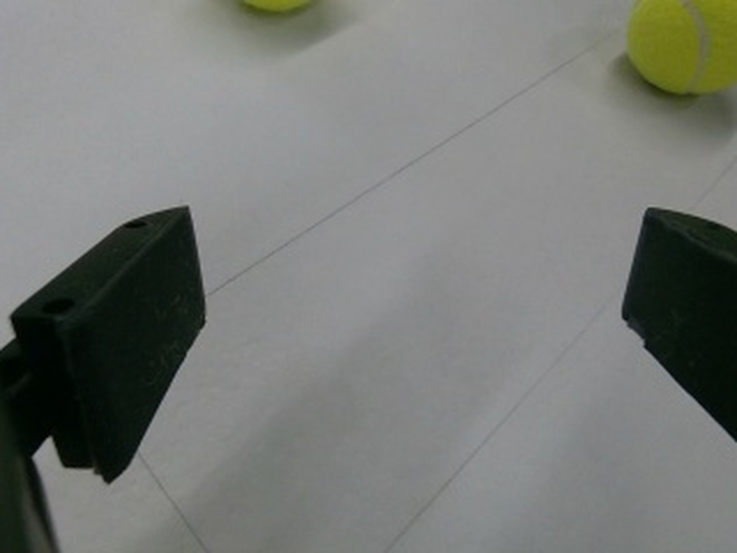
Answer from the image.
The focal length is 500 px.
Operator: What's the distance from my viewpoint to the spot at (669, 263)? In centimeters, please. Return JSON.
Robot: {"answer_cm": 8.5}
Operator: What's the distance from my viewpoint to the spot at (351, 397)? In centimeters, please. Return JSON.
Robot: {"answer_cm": 14.7}
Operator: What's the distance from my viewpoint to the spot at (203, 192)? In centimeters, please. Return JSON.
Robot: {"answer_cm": 18.1}
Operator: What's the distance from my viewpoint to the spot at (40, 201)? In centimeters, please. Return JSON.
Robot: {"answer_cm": 17.2}
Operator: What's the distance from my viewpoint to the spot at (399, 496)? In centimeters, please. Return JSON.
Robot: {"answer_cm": 13.4}
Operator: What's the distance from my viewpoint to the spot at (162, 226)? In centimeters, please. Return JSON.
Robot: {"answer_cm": 8.6}
